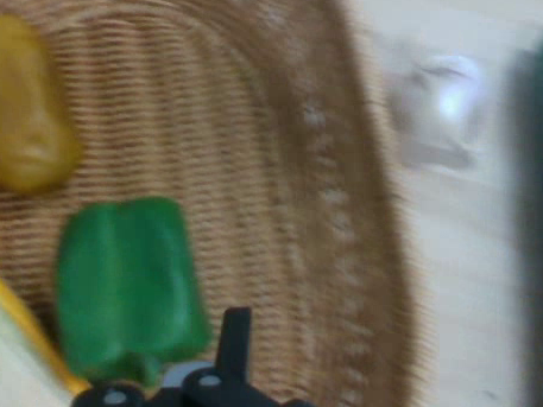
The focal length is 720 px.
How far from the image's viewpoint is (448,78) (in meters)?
0.356

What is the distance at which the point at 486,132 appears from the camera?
1.281 feet

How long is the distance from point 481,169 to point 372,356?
12.8 cm

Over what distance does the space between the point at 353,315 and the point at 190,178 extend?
11.5cm

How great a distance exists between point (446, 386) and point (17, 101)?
0.253 m

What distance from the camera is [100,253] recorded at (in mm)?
319

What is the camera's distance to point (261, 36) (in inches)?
15.15

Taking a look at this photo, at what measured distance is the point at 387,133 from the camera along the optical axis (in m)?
0.315

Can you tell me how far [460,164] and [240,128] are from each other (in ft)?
0.396

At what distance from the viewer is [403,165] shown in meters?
0.389

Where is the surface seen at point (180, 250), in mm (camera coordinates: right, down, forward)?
(-41, 21, 321)

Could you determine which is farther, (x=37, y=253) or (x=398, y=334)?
(x=37, y=253)

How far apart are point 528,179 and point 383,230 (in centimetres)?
11.5

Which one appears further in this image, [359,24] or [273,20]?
[273,20]

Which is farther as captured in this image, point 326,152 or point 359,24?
point 326,152

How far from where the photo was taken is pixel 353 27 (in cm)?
32.1

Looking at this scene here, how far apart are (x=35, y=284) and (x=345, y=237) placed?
0.535ft

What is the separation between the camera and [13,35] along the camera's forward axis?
0.356 meters

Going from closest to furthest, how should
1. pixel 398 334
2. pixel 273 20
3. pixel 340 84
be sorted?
pixel 398 334 → pixel 340 84 → pixel 273 20

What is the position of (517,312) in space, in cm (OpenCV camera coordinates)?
(12.7, 5.7, 37.1)

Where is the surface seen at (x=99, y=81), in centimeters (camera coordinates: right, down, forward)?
(-9.5, -6.8, 39.9)

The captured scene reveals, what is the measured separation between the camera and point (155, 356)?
309mm

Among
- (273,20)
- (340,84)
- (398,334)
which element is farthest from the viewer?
(273,20)
